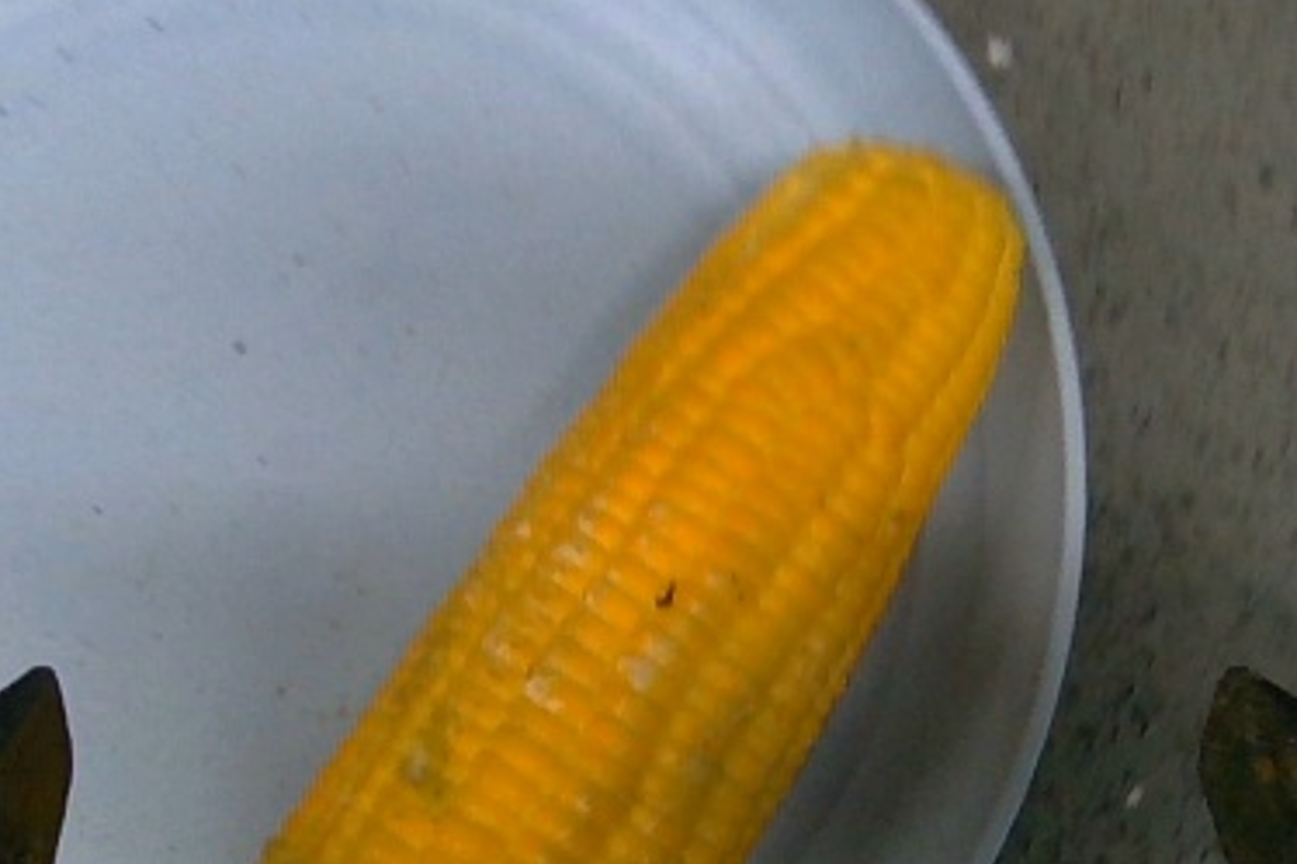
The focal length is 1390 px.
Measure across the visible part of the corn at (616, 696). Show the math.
Real size ≈ 4.7 cm
Edge pixels: (455, 591), (778, 801)
Size in the image = √((778 − 455)² + (801 − 591)²) = 385 px
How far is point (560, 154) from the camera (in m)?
0.222
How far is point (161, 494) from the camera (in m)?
0.211
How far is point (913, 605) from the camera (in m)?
0.195
